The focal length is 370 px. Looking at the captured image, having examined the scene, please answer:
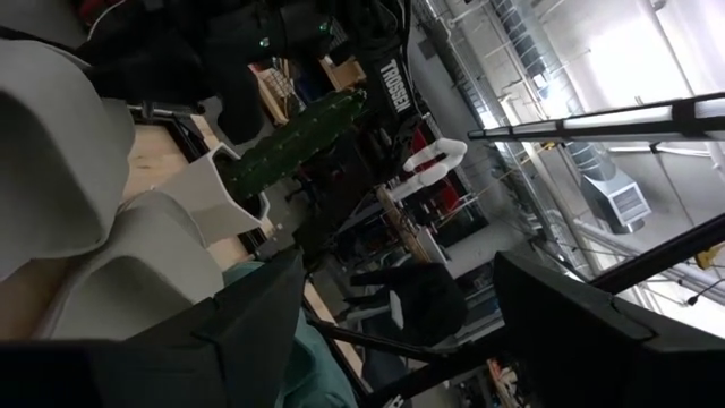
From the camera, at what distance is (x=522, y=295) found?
0.09m

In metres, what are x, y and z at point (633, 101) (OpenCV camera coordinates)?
(2.319, -0.915, 3.130)

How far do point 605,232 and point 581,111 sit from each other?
1.50 meters

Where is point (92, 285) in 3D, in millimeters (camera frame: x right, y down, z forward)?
(-159, 45, 212)

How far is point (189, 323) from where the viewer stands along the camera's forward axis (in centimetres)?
6.4

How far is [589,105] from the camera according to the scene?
3.69 meters

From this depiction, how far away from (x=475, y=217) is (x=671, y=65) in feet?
9.87

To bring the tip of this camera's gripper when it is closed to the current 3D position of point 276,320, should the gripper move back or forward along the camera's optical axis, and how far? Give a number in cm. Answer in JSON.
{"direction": "back", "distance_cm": 2.6}

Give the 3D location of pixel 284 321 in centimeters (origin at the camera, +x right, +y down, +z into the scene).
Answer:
(-2.0, 2.8, 8.9)

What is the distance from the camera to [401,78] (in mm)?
438

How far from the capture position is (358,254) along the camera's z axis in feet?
11.70

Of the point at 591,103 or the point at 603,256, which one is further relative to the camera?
the point at 603,256

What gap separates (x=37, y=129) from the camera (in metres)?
0.18

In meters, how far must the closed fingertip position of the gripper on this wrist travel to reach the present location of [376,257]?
3.48

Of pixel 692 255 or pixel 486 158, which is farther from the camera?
pixel 486 158

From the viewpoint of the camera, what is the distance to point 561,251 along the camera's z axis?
4975 millimetres

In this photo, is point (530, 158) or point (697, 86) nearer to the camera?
point (697, 86)

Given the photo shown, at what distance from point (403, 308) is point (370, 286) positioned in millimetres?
418

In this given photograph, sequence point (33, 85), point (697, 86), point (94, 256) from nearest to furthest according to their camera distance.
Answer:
1. point (33, 85)
2. point (94, 256)
3. point (697, 86)

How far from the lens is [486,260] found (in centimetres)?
521.3

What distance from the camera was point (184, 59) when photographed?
0.844 feet

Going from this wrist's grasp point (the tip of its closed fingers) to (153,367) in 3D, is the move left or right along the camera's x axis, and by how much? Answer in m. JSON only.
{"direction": "left", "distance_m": 0.036}

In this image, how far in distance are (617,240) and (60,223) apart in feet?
16.20

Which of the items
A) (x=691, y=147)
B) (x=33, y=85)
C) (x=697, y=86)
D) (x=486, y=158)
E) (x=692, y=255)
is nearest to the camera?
(x=33, y=85)

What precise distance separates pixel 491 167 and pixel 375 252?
2.57 metres

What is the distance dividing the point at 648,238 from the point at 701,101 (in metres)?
2.94

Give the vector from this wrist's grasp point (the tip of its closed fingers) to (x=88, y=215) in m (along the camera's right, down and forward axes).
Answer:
(-0.163, -0.014, 0.092)
